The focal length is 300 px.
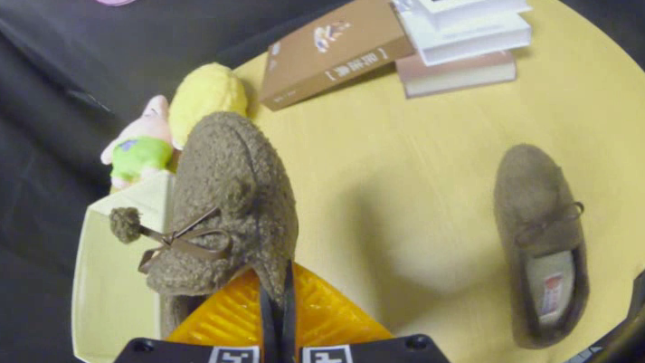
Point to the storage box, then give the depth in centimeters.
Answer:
(107, 277), 31.2 centimeters

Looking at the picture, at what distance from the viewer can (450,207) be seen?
1.036ft

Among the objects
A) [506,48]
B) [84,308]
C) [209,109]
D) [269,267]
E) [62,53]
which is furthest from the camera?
[62,53]

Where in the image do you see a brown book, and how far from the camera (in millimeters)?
(333, 51), 411 millimeters

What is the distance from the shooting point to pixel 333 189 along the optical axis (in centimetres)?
38.5

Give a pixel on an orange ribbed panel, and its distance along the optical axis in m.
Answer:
(319,312), 0.103 m

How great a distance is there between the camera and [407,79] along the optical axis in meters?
0.36

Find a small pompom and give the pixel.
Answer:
(125, 224)

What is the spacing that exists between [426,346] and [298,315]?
49 millimetres

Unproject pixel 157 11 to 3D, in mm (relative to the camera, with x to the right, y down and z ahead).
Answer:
(-418, -507, 564)

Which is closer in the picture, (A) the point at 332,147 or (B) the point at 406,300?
(B) the point at 406,300

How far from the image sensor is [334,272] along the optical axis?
0.34 m

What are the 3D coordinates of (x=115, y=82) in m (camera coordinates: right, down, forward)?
(-0.650, -0.348, 0.723)

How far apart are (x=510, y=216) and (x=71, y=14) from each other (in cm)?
107.2

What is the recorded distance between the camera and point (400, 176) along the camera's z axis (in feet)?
1.17

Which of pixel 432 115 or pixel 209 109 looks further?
pixel 209 109

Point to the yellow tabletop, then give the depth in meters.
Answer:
(419, 177), 0.344 meters

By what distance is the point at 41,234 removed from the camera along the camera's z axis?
0.49 m

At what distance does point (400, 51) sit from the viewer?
1.193ft

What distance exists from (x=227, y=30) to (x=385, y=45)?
0.52 metres

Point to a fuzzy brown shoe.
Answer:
(224, 205)

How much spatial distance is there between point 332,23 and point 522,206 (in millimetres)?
434

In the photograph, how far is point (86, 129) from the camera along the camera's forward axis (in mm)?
714
